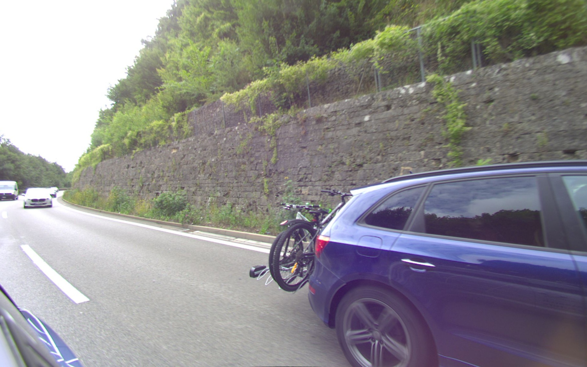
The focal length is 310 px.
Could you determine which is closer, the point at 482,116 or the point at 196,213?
the point at 482,116

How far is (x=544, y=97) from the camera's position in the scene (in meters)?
5.68

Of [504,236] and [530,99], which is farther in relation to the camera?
[530,99]

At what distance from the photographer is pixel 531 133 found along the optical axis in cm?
563

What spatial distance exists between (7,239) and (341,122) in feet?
35.3

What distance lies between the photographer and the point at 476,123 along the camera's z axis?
20.7 feet

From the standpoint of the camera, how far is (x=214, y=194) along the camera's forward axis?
39.8ft

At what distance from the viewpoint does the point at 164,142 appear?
60.0ft

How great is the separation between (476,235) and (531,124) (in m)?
3.80

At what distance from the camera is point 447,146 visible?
21.7ft

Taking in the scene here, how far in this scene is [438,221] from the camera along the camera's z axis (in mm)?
1890

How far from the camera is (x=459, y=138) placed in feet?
21.1

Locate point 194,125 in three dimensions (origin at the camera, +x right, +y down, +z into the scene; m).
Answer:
(-5.27, -3.07, 17.02)

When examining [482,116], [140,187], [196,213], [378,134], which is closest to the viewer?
[482,116]

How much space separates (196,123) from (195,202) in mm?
5596

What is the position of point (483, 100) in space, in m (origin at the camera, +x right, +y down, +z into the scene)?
(4.05, -1.66, 6.35)

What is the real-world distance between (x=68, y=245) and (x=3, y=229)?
6289mm

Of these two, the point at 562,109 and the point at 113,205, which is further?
the point at 113,205

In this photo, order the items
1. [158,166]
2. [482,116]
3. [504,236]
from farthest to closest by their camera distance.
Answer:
[158,166] → [482,116] → [504,236]

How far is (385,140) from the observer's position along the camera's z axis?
765 cm

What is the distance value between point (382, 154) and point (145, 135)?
19.2 m

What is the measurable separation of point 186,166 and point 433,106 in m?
11.2

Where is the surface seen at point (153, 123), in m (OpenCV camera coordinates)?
(-9.63, -4.08, 21.73)
